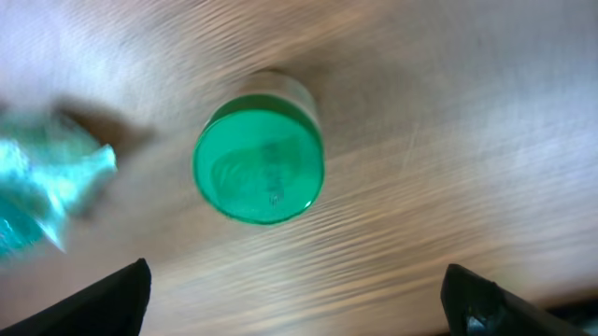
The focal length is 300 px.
### The pale green crinkled plastic packet @ x=57, y=166 - right of the hand or not?
no

### How much more forward travel do the fingers need to be level with the pale green crinkled plastic packet @ x=57, y=166, in inches? Digits only.
4.0

